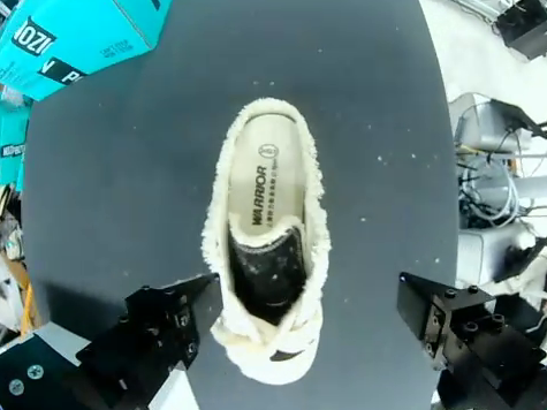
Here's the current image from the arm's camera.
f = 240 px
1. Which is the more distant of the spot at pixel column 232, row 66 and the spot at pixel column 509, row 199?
As for the spot at pixel column 232, row 66 and the spot at pixel column 509, row 199, the farther away is the spot at pixel column 509, row 199.
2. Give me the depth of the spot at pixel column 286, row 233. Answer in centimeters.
The spot at pixel column 286, row 233 appears at a camera distance of 15.6 cm.
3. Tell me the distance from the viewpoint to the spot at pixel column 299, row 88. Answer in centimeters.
Relative to the camera, the spot at pixel column 299, row 88 sits at a depth of 23.0 cm.
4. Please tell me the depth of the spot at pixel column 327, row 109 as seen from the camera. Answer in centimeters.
The spot at pixel column 327, row 109 appears at a camera distance of 23.0 cm.
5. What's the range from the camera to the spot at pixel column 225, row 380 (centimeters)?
The distance between the lens and the spot at pixel column 225, row 380 is 23.8 cm.
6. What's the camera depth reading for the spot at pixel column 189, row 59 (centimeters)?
The distance between the camera and the spot at pixel column 189, row 59 comes out to 23.4 cm.
